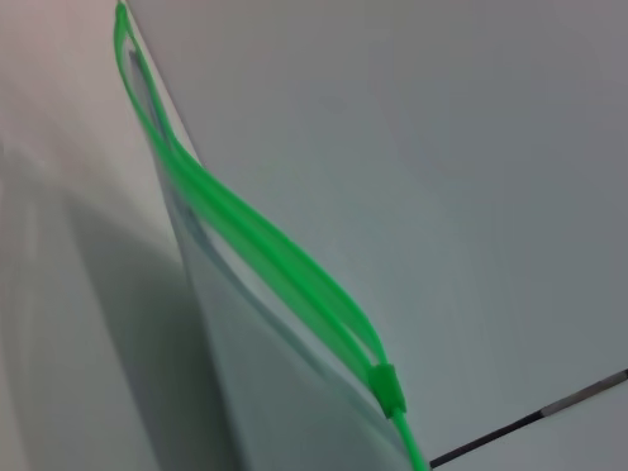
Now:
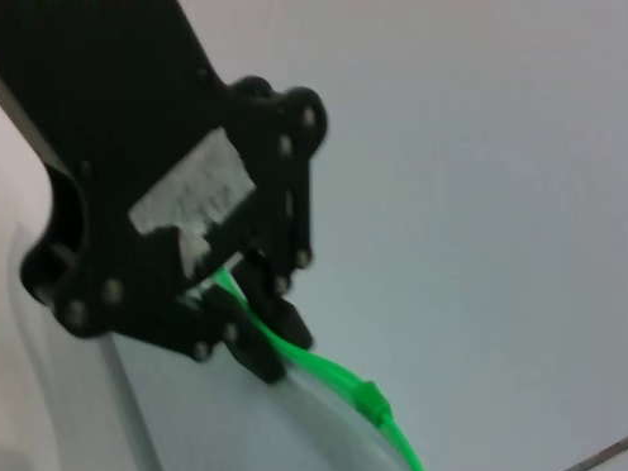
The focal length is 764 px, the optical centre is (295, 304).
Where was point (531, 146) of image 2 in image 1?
[542, 85]
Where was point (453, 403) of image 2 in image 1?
[444, 337]
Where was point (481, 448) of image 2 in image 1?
[467, 382]
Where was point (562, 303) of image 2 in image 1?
[559, 243]
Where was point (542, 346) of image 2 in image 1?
[535, 284]
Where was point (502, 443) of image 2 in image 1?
[487, 377]
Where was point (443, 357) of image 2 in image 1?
[437, 292]
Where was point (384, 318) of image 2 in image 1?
[382, 251]
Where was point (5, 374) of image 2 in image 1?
[11, 265]
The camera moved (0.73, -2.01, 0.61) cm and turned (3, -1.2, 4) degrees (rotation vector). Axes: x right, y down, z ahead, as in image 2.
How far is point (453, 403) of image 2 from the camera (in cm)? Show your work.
Match in image 1: (444, 337)
Lens distortion: small
With the camera's turn undone = (444, 337) rotated by (-3, 1.2, -4) degrees = (465, 366)
Shift in y = 366 − 403 = -37 px
Pixels from centre = 366 − 304 = 62 px
Depth = (focal length × move down − pixels from centre × move ahead) / shift = (764 × (-2.01) − 62 × 0.61) / (-37) = (-1535.64 − 37.82) / (-37) = -1573.46 / (-37) = 42.5 cm
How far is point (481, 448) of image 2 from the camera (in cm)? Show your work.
Match in image 1: (467, 382)
Lens distortion: small
With the camera's turn undone = (467, 382) rotated by (-3, 1.2, -4) degrees = (492, 410)
Shift in y = 410 − 448 = -38 px
Pixels from centre = 410 − 304 = 106 px
Depth = (focal length × move down − pixels from centre × move ahead) / shift = (764 × (-2.01) − 106 × 0.61) / (-38) = (-1535.64 − 64.66) / (-38) = -1600.3 / (-38) = 42.1 cm
